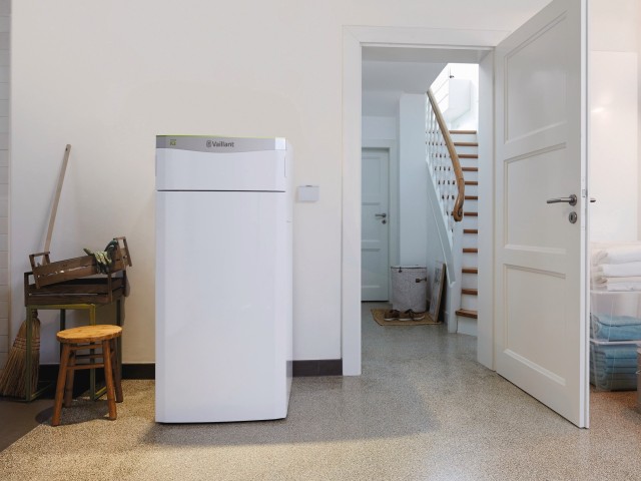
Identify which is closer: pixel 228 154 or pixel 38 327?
pixel 228 154

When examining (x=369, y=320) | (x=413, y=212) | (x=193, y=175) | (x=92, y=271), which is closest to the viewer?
(x=193, y=175)

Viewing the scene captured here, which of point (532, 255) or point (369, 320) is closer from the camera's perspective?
point (532, 255)

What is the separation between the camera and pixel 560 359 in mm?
2121

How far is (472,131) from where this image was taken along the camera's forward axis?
17.5ft

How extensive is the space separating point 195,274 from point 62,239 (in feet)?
3.89

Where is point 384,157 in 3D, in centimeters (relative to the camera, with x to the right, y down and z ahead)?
(79, -103, 574)

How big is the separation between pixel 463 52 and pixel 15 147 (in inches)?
106

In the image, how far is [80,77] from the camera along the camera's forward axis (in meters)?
2.65

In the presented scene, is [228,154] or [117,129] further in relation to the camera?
[117,129]

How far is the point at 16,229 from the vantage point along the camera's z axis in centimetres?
263

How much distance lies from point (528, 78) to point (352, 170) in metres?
1.06

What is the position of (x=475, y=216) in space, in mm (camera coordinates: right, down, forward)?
(1484, -226, 4422)

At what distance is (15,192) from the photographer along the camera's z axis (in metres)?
2.63

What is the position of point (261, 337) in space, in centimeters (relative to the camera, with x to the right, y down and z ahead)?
(-25, 42, 200)

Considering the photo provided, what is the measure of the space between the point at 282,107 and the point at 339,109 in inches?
13.1

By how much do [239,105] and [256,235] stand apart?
106 centimetres

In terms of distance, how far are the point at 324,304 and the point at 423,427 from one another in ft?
3.15

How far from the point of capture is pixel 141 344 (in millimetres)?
2709

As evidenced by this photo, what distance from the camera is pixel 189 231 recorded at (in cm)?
196

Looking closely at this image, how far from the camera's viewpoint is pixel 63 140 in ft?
8.67

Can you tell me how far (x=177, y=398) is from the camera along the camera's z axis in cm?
200

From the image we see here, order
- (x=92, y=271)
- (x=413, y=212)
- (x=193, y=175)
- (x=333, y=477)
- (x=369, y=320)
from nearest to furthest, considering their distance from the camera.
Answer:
(x=333, y=477)
(x=193, y=175)
(x=92, y=271)
(x=369, y=320)
(x=413, y=212)
